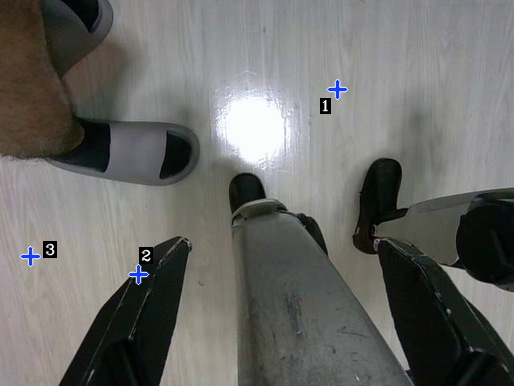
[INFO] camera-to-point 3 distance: 0.605 m
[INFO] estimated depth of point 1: 0.597 m
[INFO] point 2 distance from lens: 0.085 m
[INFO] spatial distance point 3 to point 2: 0.661 m
